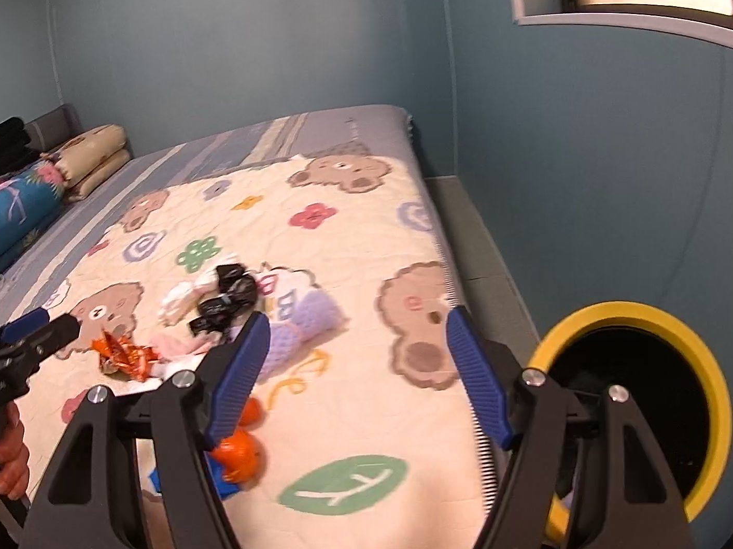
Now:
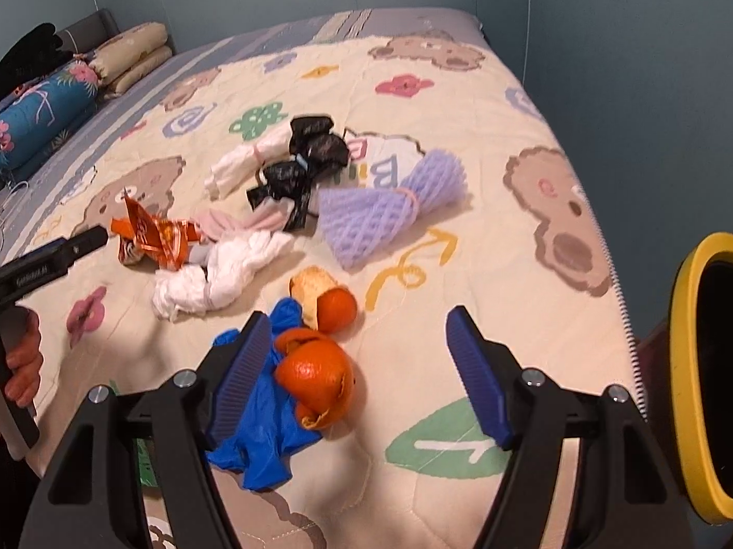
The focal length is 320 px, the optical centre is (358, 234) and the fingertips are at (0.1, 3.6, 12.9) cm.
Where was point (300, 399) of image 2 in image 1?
[225, 465]
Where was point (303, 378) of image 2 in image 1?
[226, 451]
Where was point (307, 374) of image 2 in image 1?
[228, 449]
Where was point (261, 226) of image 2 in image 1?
[198, 352]
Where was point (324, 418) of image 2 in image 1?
[239, 477]
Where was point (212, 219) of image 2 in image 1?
[165, 343]
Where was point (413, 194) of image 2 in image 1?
[297, 327]
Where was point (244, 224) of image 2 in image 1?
[188, 349]
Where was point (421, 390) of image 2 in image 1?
[301, 460]
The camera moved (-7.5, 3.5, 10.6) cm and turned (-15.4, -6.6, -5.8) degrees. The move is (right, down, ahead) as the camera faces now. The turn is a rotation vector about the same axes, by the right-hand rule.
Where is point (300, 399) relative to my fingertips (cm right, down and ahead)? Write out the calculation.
Same point in image 1: (225, 465)
Lens distortion: too large to triangulate
Depth ≈ 16.1 cm
Right of the camera ≈ -3.2 cm
Down from the camera ≈ 9.3 cm
Offset = (right, down, depth) - fingertips = (-3.2, 9.3, 16.1) - (0.1, 3.6, 12.9) = (-3.3, 5.7, 3.2) cm
If I closed now, would that point be between the fingertips? no
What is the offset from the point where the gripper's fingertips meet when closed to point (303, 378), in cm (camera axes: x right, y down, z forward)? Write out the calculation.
Same point in image 1: (226, 451)
Lens distortion: too large to triangulate
Depth ≈ 16.1 cm
Right of the camera ≈ -3.0 cm
Down from the camera ≈ 7.9 cm
Offset = (right, down, depth) - fingertips = (-3.0, 7.9, 16.1) - (0.1, 3.6, 12.9) = (-3.1, 4.3, 3.2) cm
If I closed now, would that point be between the fingertips? no
